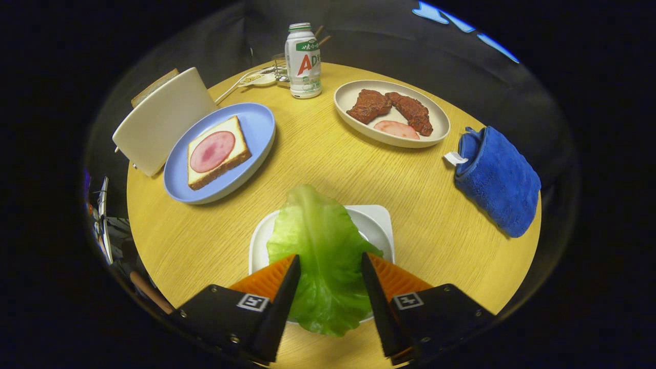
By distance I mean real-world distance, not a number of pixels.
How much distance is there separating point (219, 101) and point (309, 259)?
0.500 meters

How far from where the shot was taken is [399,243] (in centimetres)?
15.5

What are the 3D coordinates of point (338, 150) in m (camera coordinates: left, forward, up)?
(-0.014, 0.229, 0.055)

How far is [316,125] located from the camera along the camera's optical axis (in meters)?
0.261

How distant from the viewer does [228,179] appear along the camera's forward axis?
19.5 cm

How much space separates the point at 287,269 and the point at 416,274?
0.129 metres

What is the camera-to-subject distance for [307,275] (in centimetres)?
12.5

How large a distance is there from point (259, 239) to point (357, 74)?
0.527m

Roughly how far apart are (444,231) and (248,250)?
22.5 cm

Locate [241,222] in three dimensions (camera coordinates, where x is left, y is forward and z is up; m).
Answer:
(0.099, 0.170, -0.048)

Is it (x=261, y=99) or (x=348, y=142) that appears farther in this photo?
(x=261, y=99)

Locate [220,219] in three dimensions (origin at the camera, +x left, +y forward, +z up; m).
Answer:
(0.131, 0.171, -0.047)

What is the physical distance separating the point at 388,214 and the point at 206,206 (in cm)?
22.6

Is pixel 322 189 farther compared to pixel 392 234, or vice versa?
pixel 322 189

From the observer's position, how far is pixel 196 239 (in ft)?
0.502

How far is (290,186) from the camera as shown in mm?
197

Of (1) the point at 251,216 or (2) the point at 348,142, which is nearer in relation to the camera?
(1) the point at 251,216

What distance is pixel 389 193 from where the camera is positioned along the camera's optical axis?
19.0 centimetres

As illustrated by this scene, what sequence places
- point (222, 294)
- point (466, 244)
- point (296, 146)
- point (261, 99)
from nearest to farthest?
point (222, 294)
point (466, 244)
point (296, 146)
point (261, 99)

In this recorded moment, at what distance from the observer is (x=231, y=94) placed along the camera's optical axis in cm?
36.0

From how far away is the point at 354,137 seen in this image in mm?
245

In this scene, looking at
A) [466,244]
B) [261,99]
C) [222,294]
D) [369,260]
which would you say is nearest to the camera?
[222,294]

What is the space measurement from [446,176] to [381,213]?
0.447 ft
